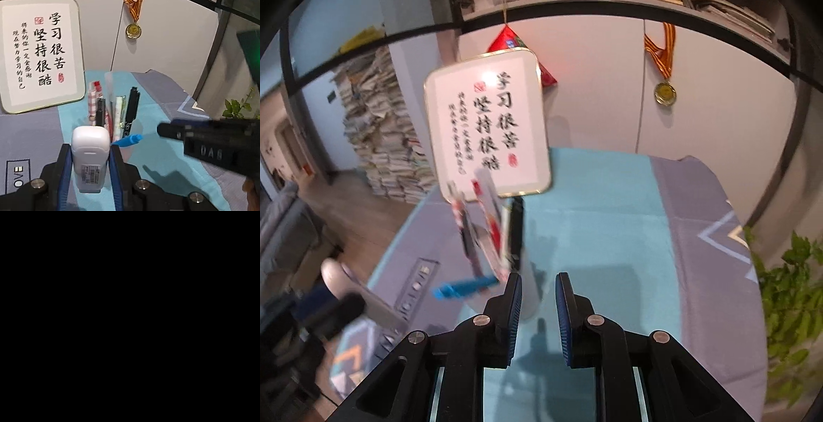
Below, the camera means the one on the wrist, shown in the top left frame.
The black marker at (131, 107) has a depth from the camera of 23.4 centimeters.
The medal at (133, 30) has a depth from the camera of 67.3 centimeters.
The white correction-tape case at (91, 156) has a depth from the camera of 10.7 centimeters.
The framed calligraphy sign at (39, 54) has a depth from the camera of 31.7 centimeters.
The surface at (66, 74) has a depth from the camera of 36.3 centimeters.
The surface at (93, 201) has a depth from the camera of 22.1 centimeters.
